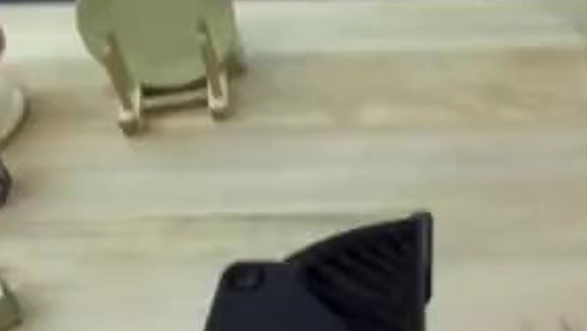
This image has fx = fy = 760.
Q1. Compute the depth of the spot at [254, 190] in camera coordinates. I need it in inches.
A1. around 21.9 in

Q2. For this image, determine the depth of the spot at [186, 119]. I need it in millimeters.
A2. around 623 mm

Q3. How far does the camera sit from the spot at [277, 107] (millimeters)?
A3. around 618 mm

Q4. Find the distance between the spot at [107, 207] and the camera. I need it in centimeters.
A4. around 56.6 cm

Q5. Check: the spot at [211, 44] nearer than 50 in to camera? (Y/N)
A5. Y

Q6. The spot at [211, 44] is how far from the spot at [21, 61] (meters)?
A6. around 0.200 m

